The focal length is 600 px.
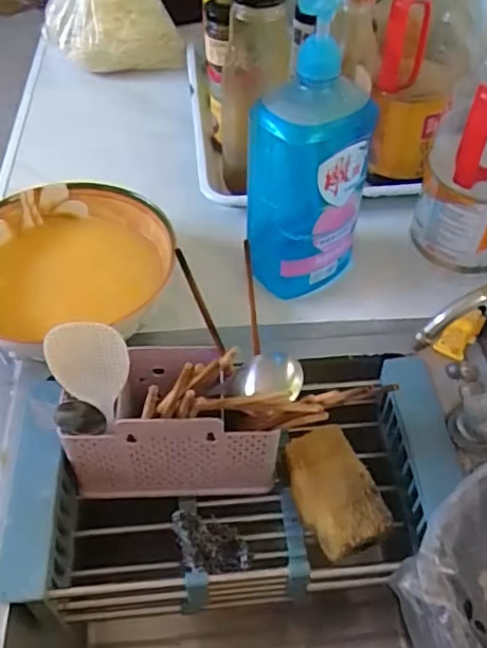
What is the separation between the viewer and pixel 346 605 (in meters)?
0.73

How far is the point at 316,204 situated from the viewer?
21.63 inches

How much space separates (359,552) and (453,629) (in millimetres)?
156

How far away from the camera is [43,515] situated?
1.574ft

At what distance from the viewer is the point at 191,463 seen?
1.739 feet

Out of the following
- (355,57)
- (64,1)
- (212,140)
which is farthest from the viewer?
(64,1)

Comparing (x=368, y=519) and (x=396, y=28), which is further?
(x=396, y=28)

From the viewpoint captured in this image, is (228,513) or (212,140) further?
(212,140)

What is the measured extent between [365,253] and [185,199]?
0.29 metres

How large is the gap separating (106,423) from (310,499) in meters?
0.19

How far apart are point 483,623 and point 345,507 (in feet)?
0.45

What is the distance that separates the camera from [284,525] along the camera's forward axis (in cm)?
55.4

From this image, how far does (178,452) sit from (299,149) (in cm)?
27.5

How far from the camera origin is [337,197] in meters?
0.55

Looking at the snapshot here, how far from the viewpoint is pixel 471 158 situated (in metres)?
0.55

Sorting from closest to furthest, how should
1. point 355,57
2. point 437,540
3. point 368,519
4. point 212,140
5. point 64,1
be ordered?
1. point 437,540
2. point 368,519
3. point 355,57
4. point 212,140
5. point 64,1

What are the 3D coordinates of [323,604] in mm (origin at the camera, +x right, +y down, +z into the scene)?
(98, 341, 737)

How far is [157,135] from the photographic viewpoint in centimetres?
84.1

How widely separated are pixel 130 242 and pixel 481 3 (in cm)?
49.5

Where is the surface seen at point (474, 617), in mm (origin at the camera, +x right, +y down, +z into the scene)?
(160, 203, 416)

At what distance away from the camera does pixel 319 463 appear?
0.55 metres

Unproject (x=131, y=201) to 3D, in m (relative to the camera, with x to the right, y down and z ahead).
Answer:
(-0.120, -0.132, 0.651)
